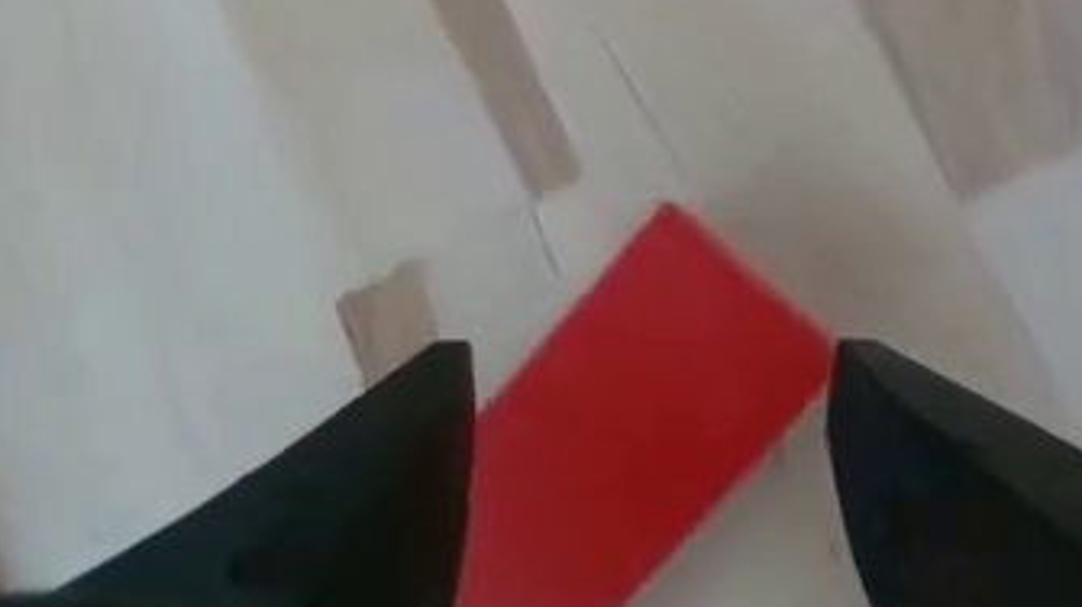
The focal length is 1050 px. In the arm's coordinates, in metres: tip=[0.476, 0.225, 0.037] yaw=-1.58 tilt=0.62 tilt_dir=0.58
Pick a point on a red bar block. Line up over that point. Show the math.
Red bar block: pixel (624, 469)
Going straight down, the gripper lands at: (680, 385)
Gap right in the picture ~ -0.006 m
Gap up in the picture ~ -0.010 m
Picture right, in the arm's axes = (cos(yaw), sin(yaw)) = (cos(-1.58), sin(-1.58)) = (-0.009, -1.000)
Picture up, in the arm's axes = (-sin(yaw), cos(yaw)) = (1.000, -0.009)
Move = gap right * picture right + gap up * picture up = -0.006 * (-0.009, -1.000) + (-0.010) * (1.000, -0.009) = (-0.010, 0.006) m
Goal = tip + move = (0.476, 0.225) + (-0.010, 0.006) = (0.466, 0.231) m
Length of the move = sqrt((-0.010)**2 + 0.006**2) = 0.012 m
Lined up to begin with (within 0.02 m)? 0.012 < 0.02, so yes
